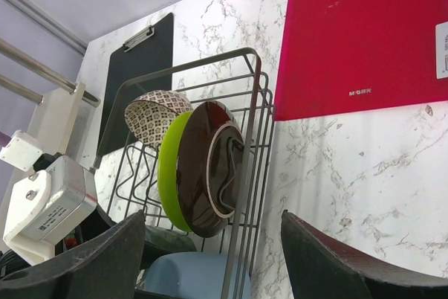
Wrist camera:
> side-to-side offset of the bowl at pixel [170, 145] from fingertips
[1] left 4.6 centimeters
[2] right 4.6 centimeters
[1] left 4.6 centimeters
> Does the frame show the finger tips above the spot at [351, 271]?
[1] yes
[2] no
[1] yes
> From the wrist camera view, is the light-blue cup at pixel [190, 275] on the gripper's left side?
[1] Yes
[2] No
[1] Yes
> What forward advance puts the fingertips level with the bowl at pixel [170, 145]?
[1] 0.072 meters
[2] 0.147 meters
[2] 0.147 meters
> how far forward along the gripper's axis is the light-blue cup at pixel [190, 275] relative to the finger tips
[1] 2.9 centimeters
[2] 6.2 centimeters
[1] 2.9 centimeters
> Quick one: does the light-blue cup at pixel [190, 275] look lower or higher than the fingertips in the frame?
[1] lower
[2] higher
[1] lower
